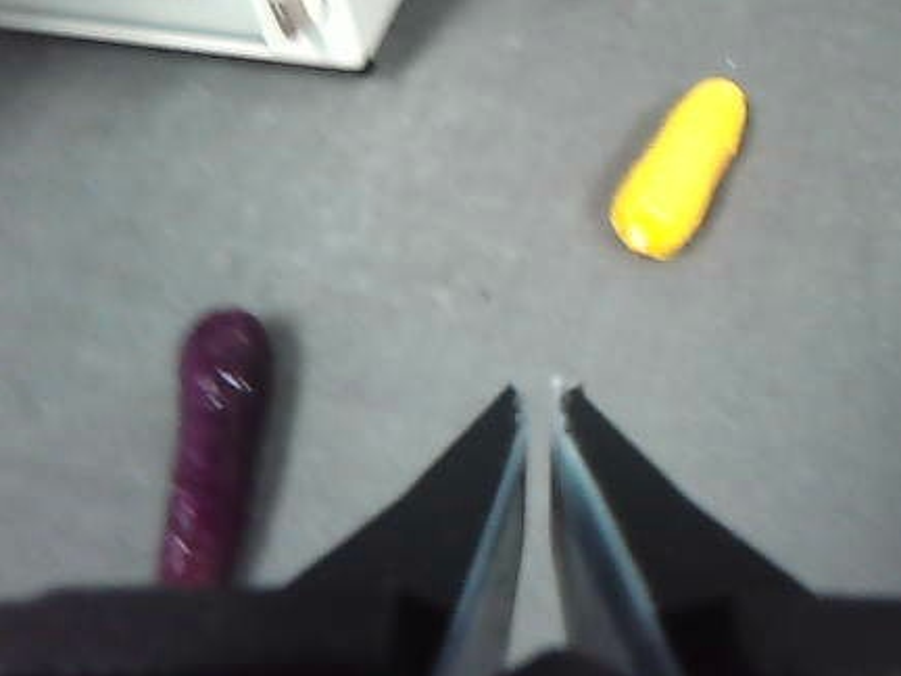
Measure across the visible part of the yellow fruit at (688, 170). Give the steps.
Physical size ≈ 4.3 cm
Edge pixels: (648, 144), (715, 187)
Apparent size = sqrt((715 - 648)^2 + (187 - 144)^2) = 80 px
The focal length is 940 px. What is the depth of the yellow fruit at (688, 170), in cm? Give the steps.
Distance = focal length * physical size / apparent size = 940 * 4.3 / 80 = 50.5 cm
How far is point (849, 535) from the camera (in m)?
0.419
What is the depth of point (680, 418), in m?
0.457
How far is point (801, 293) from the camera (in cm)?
49.8
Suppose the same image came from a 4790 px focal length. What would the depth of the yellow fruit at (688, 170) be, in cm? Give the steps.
Distance = focal length * physical size / apparent size = 4790 * 4.3 / 80 = 257.5 cm
